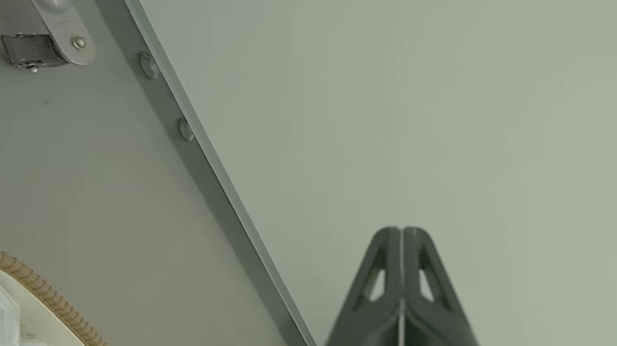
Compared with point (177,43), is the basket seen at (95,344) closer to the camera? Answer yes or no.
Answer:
yes
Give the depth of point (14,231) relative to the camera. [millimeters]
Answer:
531 millimeters
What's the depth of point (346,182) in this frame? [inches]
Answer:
27.1 inches
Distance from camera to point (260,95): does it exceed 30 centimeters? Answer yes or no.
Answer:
yes
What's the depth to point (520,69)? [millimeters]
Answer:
532 millimeters
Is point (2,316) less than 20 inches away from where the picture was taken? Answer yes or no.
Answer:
yes
